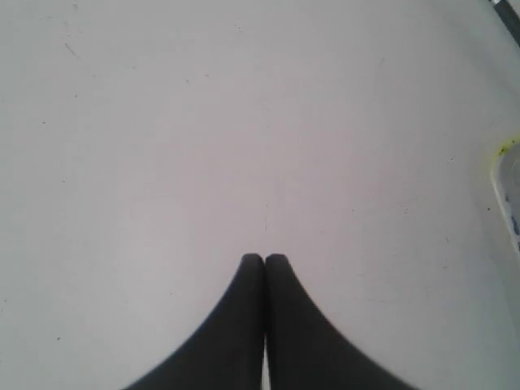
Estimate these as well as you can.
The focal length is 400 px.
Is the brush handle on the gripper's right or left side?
Right.
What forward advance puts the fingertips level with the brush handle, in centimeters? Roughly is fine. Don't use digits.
Twenty-one centimetres.
